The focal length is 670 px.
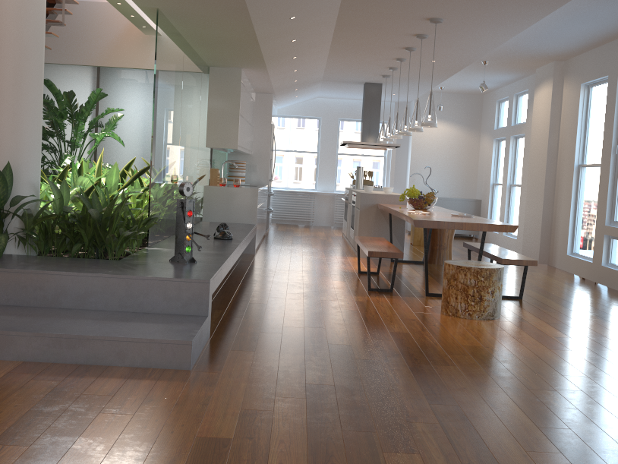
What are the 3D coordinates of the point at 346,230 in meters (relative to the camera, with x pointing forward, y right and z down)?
(10.57, 0.59, -0.02)

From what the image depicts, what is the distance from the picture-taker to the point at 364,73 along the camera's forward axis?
381 inches

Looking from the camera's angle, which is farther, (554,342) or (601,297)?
(601,297)

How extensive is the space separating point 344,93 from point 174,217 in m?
6.57

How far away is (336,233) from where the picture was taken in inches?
471

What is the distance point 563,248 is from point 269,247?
3.82 meters

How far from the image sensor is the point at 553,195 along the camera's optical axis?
8.98 metres

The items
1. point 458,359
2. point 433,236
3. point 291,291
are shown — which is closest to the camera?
point 458,359

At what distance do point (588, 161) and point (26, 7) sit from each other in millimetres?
6535

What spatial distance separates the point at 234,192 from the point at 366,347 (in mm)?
4524

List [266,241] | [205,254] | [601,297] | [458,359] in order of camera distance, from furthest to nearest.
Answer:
[266,241] > [601,297] > [205,254] > [458,359]

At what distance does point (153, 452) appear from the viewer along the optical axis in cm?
246

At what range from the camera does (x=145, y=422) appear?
2738mm

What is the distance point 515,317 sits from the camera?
5.32 metres

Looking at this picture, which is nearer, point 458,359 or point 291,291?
point 458,359

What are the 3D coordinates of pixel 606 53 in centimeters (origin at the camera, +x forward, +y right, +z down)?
(762, 338, -203)

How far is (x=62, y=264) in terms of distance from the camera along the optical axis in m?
4.29

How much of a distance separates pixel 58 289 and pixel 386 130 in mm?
5955

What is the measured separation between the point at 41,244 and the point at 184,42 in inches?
109

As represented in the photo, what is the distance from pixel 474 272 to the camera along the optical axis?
5.12 metres

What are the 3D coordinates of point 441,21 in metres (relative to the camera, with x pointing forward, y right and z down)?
(6.15, 1.22, -1.94)

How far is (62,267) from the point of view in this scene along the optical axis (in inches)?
164
